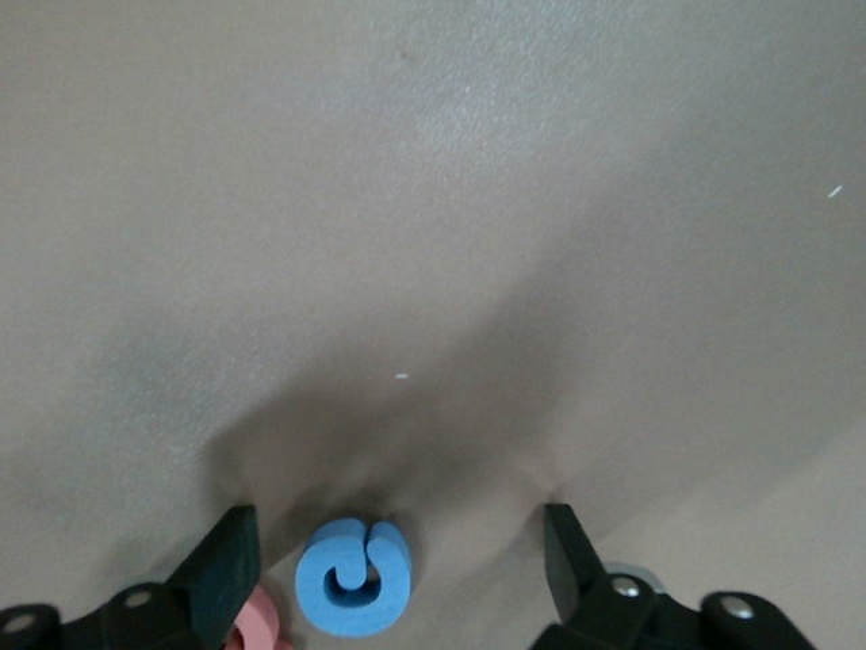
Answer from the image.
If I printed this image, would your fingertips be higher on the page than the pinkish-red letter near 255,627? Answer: yes
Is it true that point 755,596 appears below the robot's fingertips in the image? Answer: yes
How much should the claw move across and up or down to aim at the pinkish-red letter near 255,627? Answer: left 1.6 inches, down 0.8 inches
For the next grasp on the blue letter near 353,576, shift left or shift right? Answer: left
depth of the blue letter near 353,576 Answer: 5.6 inches
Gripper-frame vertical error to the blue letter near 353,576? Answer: down 0.2 inches
